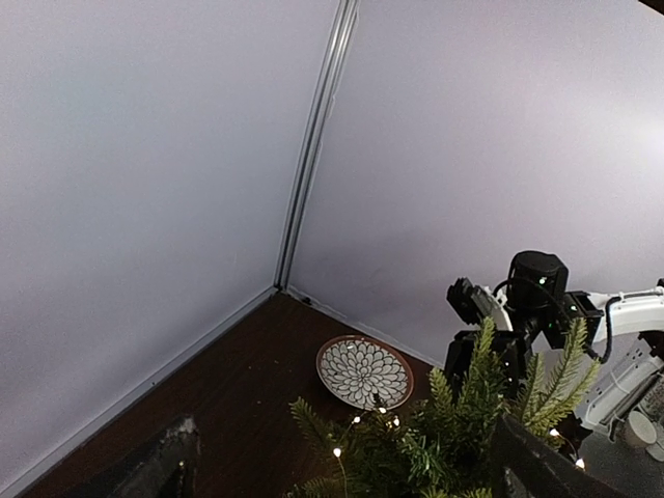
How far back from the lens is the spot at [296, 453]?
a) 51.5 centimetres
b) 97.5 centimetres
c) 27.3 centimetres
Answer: a
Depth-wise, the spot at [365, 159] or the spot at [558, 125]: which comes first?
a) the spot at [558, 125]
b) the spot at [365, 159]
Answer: a
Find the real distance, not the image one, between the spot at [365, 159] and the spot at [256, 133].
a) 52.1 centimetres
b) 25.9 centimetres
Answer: b
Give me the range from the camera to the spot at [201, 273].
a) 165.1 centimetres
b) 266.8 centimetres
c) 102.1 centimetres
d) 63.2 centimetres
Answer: d
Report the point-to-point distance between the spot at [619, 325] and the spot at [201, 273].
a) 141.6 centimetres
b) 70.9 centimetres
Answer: b
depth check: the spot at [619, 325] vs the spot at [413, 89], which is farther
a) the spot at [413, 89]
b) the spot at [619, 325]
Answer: a
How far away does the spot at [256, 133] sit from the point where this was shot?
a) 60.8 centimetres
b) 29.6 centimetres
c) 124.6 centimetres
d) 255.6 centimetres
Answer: a
